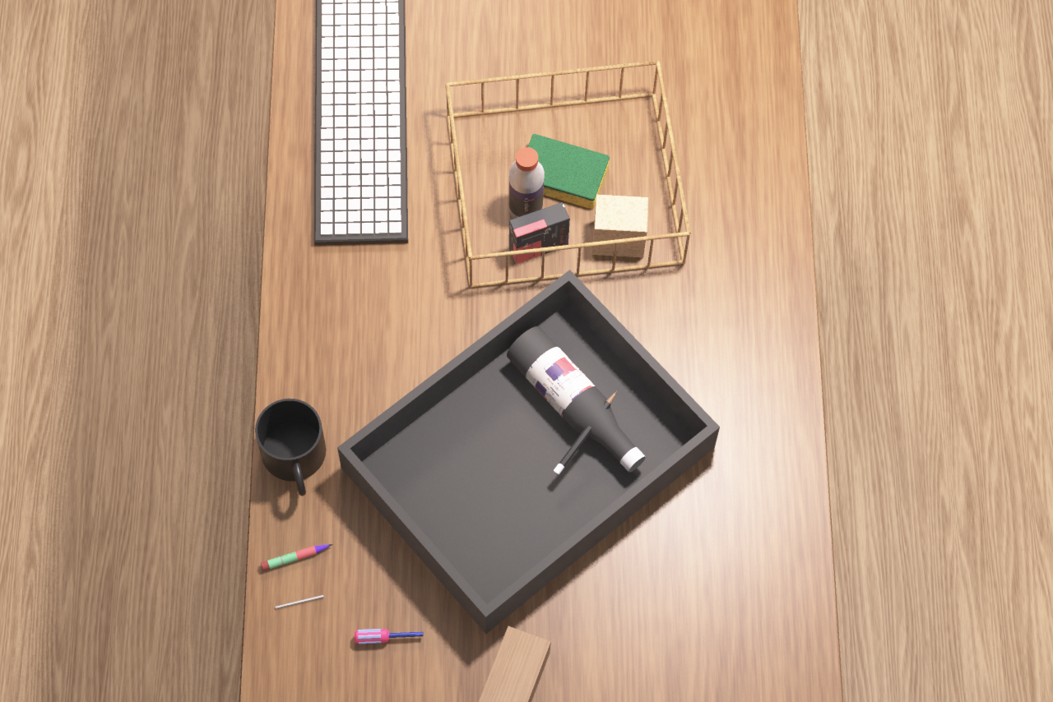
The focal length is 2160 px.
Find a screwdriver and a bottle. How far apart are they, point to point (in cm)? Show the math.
Screwdriver: pixel (380, 635), depth: about 276.5 cm
Bottle: pixel (526, 183), depth: about 293.3 cm
Difference in the image plane: about 62.0 cm
Depth difference = 293.3 - 276.5 = 16.8 cm
Distance = sqrt(difference in the image plane^2 + depth difference^2) = sqrt(62.0^2 + 16.8^2) = 64.2 cm
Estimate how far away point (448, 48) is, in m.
3.15
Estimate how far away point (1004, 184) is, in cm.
397.1
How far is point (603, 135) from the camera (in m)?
3.09
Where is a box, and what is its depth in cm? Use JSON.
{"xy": [620, 224], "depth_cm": 294.3}
